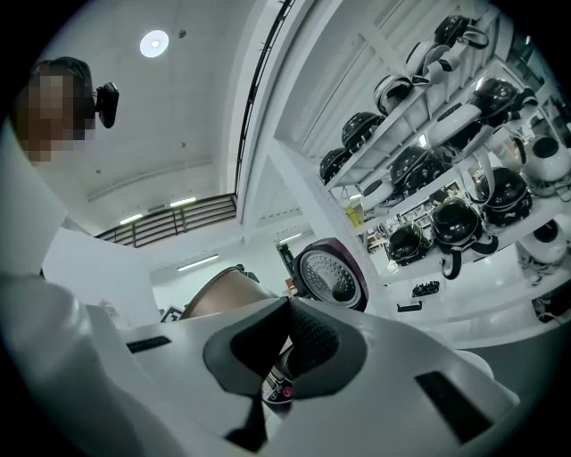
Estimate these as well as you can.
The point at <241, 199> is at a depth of 2.56 m.
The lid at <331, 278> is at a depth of 0.43 m.
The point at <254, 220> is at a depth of 3.08 m.
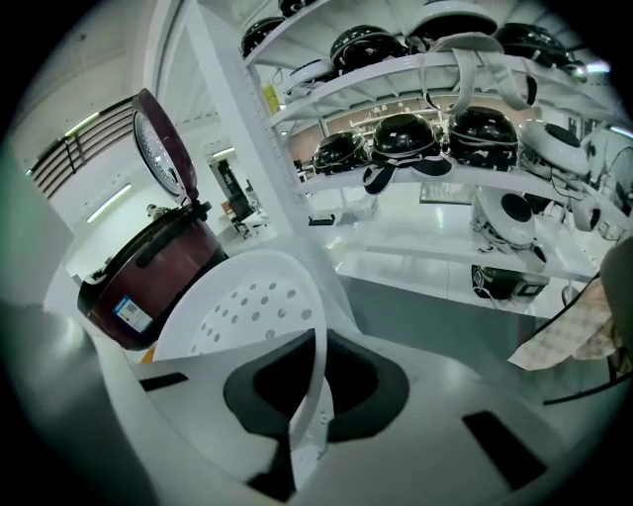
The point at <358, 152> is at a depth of 0.80 m.
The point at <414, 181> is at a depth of 0.51 m.
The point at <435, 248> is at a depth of 0.68 m.
